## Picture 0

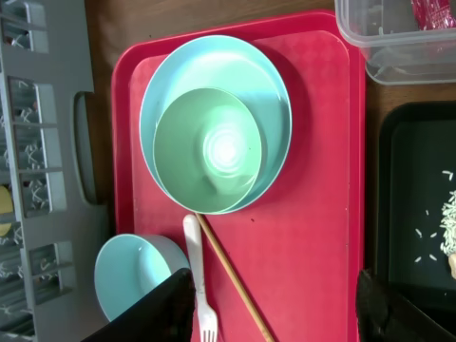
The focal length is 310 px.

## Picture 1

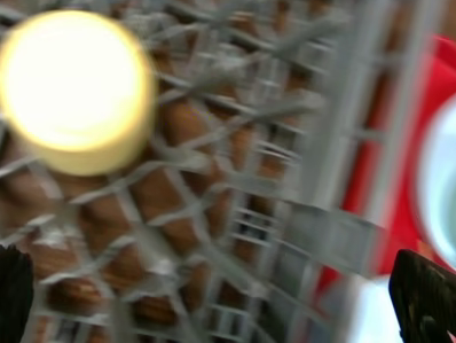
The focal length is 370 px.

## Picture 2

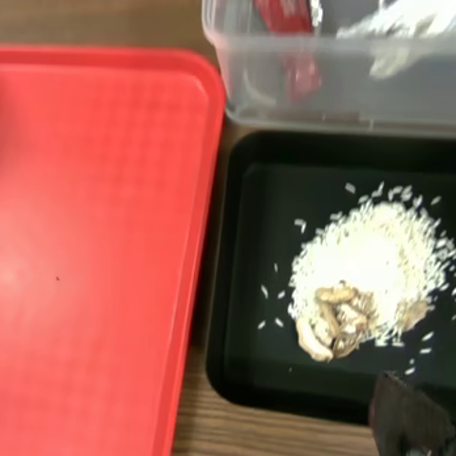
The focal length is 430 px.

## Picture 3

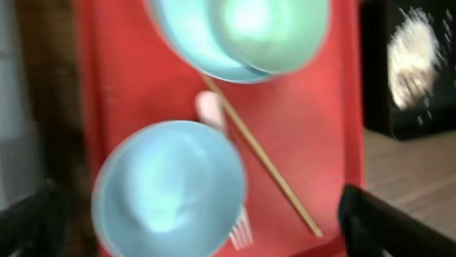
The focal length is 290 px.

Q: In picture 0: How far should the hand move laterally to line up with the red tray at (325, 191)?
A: Should be 0.048 m to the right.
